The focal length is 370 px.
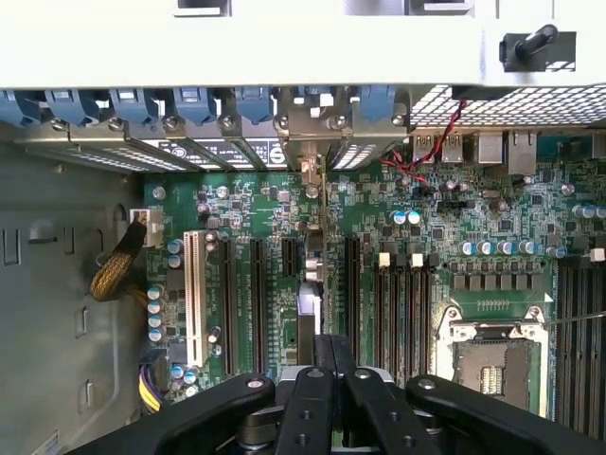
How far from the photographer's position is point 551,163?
0.244 m

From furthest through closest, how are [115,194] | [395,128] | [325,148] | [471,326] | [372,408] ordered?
[471,326], [115,194], [325,148], [395,128], [372,408]

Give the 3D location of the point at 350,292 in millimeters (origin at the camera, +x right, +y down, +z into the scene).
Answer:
(31, 39, 239)

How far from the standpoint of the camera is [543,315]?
248mm

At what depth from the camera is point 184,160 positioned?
196 millimetres

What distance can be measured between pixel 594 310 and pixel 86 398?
31.2cm

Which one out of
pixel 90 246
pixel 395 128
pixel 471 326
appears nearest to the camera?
pixel 395 128

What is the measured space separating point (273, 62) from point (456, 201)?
181 millimetres

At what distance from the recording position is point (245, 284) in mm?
246

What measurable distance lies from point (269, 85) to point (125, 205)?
0.176 meters

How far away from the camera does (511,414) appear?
0.284 feet

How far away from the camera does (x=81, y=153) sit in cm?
15.5

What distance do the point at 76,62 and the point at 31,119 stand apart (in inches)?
2.07

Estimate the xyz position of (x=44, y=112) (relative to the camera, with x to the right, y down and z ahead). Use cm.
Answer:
(-9.1, -4.2, 13.0)

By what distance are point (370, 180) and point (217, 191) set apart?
0.100m

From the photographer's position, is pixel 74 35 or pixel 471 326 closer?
pixel 74 35

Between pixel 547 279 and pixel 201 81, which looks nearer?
pixel 201 81

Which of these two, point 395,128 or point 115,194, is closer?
point 395,128

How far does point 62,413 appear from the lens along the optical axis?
171mm

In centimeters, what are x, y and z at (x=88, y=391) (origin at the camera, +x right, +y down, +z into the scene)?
(-11.0, 8.3, 19.0)

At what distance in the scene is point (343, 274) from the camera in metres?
0.246

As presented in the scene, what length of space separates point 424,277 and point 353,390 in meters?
0.157

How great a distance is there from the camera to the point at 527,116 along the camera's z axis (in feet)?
0.610
